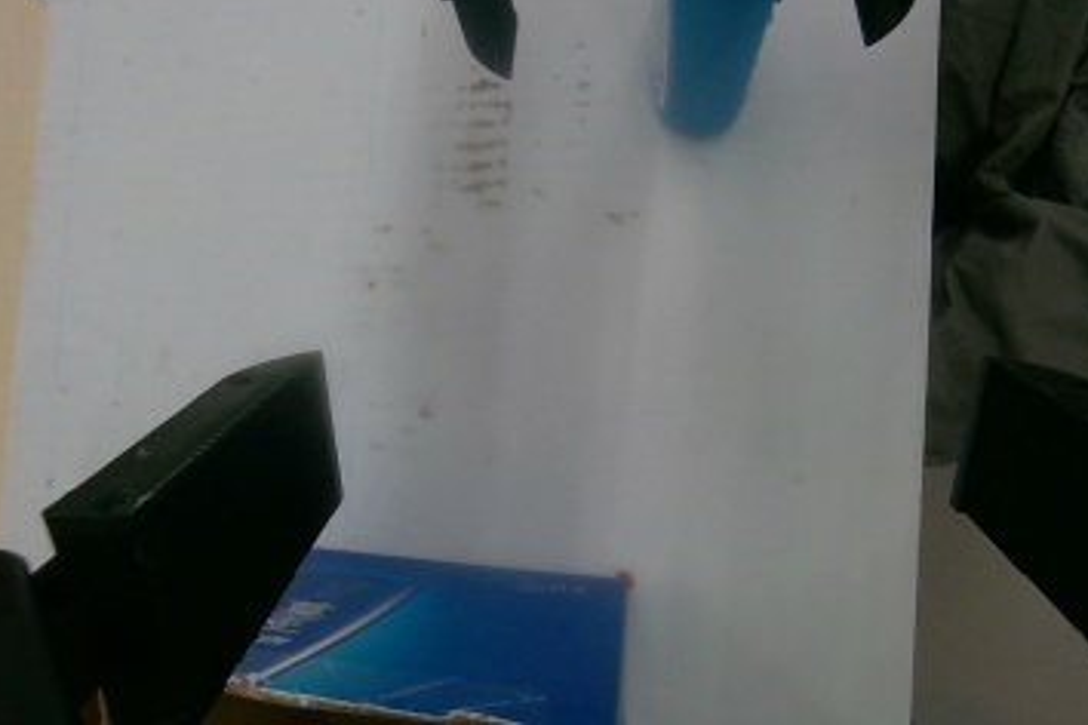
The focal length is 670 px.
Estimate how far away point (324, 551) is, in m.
0.35
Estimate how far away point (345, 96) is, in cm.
37.1
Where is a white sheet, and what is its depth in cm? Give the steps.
Pixel: (619, 373)
Opposite edges: (24, 328), (924, 361)
Size in the image = √((924 − 24)² + (361 − 328)²) = 901 px
Physical size ≈ 49.7 cm
Depth = focal length × physical size / size in the image = 670 × 49.7 / 901 = 37.0 cm
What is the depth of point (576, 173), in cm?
35.9
